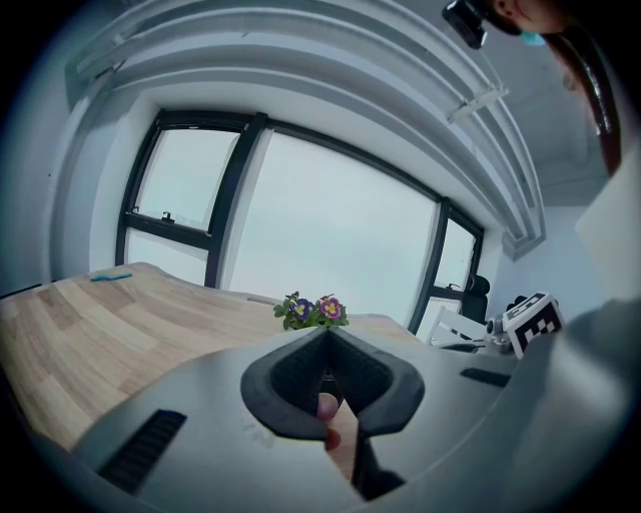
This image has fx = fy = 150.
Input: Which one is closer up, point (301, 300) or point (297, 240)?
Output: point (301, 300)
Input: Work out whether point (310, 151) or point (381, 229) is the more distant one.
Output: point (381, 229)
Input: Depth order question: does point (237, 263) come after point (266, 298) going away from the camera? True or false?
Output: True
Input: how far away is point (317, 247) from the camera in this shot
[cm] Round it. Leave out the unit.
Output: 100
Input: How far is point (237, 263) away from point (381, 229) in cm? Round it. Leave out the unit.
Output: 104
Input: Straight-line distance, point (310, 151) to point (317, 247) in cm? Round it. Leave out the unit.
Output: 67
